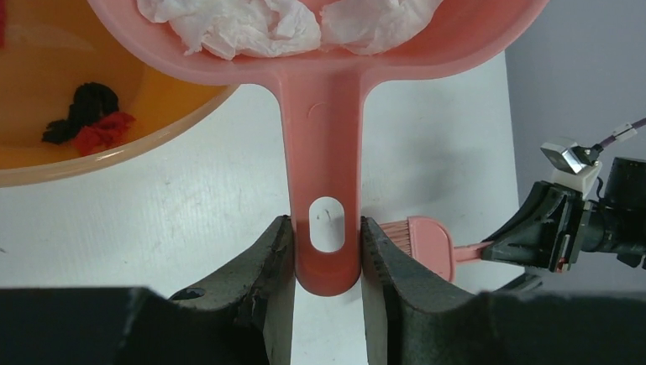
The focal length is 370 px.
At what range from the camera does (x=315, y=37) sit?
0.117 metres

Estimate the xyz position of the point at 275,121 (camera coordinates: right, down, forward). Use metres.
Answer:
(-0.056, -0.074, 0.441)

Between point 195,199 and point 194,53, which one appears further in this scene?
point 195,199

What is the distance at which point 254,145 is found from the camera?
0.425 meters

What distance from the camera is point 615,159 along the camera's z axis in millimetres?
435

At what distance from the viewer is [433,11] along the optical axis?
11.7 centimetres

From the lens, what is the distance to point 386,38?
11.7cm

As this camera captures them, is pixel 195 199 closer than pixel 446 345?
No

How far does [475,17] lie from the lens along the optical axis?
0.377 ft

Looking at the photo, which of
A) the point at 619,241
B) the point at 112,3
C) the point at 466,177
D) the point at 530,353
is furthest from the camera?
the point at 466,177

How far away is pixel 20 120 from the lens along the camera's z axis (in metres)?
0.295

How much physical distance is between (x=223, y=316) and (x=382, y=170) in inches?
19.89

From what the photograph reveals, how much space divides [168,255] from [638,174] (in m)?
0.540

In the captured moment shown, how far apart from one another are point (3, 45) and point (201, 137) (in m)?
0.169

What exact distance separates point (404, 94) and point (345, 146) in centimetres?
48.4

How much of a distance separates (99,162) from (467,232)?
2.082 ft

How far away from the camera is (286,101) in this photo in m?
0.115

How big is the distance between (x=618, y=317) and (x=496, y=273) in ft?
2.515

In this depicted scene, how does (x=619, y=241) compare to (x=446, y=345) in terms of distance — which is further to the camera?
(x=619, y=241)

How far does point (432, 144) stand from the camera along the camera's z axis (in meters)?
0.606

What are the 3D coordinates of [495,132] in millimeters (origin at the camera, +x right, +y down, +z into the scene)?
(343, -99, 714)

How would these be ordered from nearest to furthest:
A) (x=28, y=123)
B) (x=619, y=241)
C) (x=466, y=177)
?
(x=28, y=123) → (x=619, y=241) → (x=466, y=177)

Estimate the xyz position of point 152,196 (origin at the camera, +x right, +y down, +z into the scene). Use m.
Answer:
(-0.168, 0.014, 0.364)
